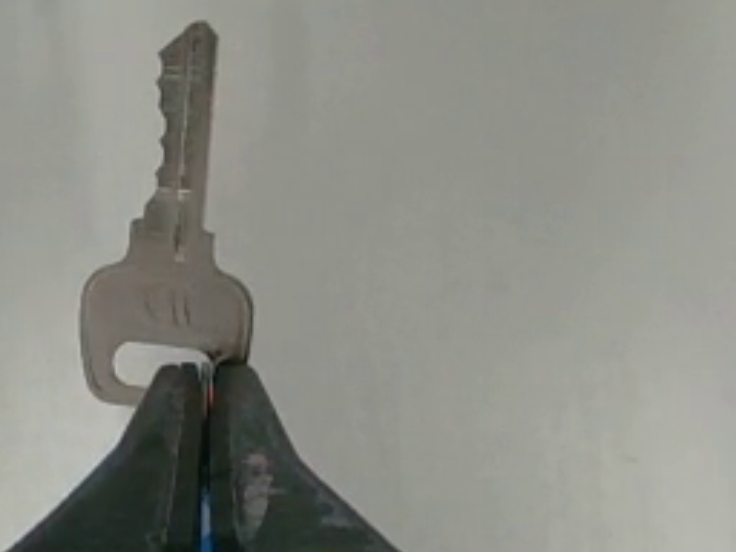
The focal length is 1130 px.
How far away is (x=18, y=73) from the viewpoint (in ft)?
0.742

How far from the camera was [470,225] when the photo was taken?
0.776 ft

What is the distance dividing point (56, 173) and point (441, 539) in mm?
111

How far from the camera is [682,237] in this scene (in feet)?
0.790

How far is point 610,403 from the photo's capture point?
0.791 feet

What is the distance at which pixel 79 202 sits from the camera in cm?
22.9

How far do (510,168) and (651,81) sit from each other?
0.034 m

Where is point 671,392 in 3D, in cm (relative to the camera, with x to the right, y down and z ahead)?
(6.2, 2.4, 24.2)

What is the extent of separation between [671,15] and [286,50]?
0.079 m

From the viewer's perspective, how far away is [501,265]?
9.35 inches

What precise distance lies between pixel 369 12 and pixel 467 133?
0.032m

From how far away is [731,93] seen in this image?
24.0 centimetres

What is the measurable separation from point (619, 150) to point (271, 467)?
0.152 m

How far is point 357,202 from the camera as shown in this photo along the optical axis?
0.234 m

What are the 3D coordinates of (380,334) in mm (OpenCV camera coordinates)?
(2, 12, 236)

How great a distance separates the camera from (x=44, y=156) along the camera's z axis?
8.96 inches

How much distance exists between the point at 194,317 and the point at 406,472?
0.098 metres

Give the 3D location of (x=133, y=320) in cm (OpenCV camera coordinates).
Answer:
(-3.3, 0.6, 15.3)
